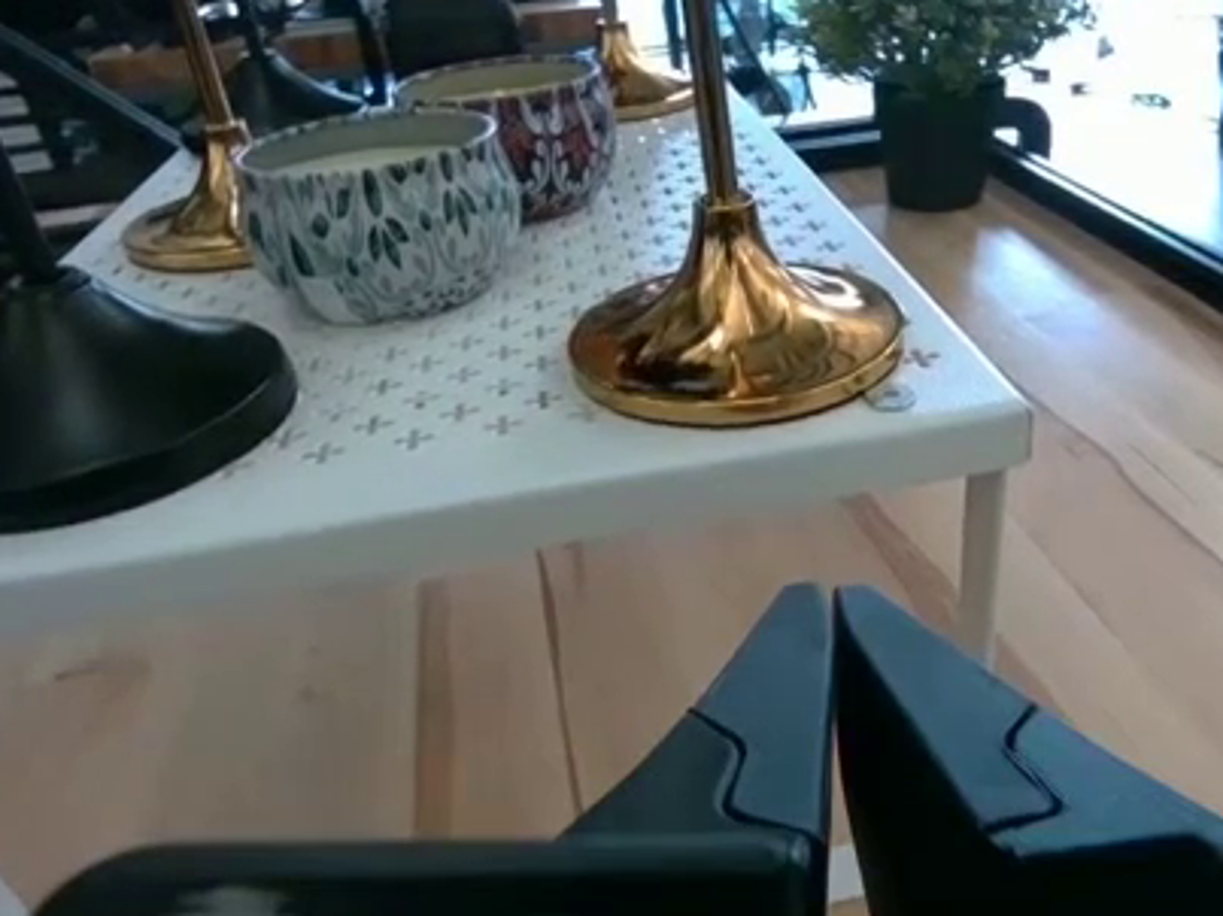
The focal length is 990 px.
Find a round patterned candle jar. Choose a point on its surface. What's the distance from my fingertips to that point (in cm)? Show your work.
Where the fingertips would meet: at (852, 653), depth ≈ 10.9 cm
Round patterned candle jar: at (377, 189), depth ≈ 19.4 cm
Ahead = object depth − fingertip depth = 19.4 − 10.9 = 8.5 cm
Right of the fingertips ≈ -8.5 cm
Down from the fingertips ≈ -7.7 cm
Straight-line distance = √(ahead² + right² + down²) = √(8.5² + (-8.5)² + (-7.7)²) = 14.3 cm
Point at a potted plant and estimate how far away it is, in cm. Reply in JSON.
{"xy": [936, 4], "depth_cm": 55.6}
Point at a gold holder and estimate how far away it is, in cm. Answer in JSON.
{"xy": [183, 238], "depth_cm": 25.9}
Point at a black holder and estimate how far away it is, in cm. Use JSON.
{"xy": [107, 398], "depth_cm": 16.3}
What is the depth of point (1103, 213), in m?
0.614
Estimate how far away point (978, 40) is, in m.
0.566
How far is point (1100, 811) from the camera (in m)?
0.060
